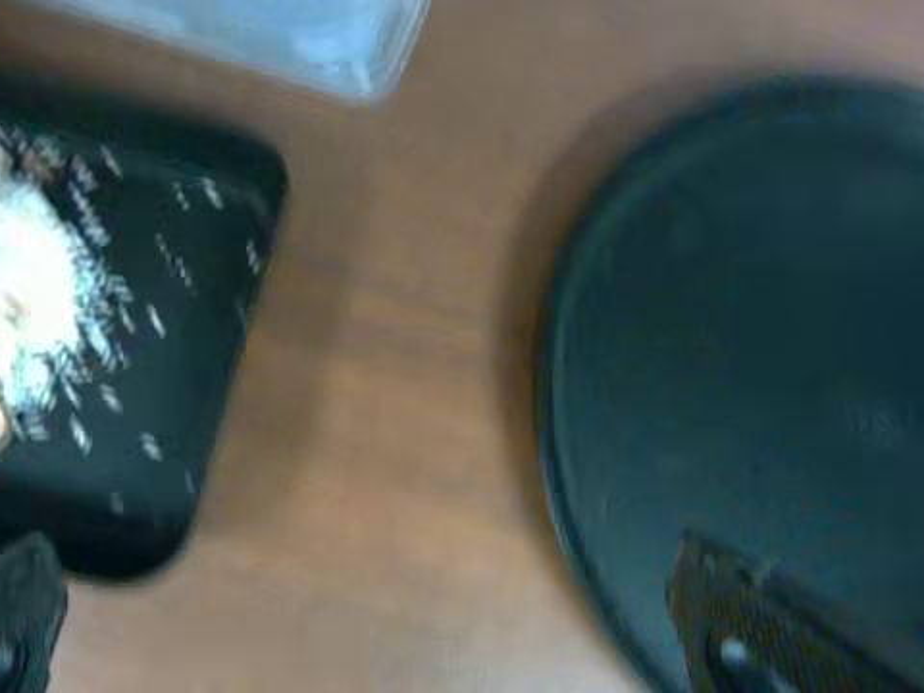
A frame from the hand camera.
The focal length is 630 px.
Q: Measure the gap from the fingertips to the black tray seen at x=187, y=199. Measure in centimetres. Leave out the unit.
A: 23.8
